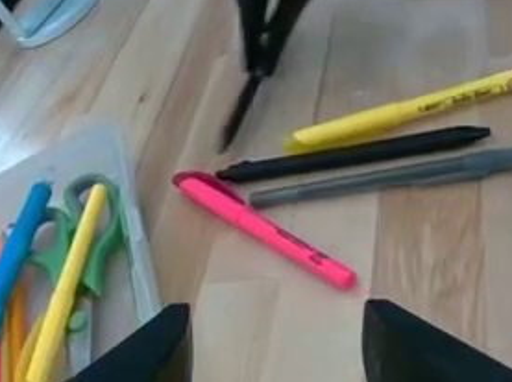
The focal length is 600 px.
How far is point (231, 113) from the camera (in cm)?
38.7
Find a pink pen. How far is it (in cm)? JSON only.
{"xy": [270, 227], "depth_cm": 29.7}
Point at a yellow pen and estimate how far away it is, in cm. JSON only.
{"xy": [427, 106], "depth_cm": 30.0}
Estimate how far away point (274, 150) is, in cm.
34.6
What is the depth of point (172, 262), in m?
0.33
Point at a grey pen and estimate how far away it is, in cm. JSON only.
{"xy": [427, 172], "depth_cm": 27.7}
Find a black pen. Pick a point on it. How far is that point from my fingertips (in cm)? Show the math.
Where the fingertips would meet: pixel (283, 332), depth ~ 11.0 cm
Black pen: pixel (361, 157), depth ~ 30.3 cm
Forward = object depth - fingertip depth = 30.3 - 11.0 = 19.3 cm
Right of the fingertips ~ 5.7 cm
Down from the fingertips ~ -5.4 cm
Distance = sqrt(forward**2 + right**2 + down**2) = sqrt(19.3**2 + 5.7**2 + (-5.4)**2) = 20.8 cm
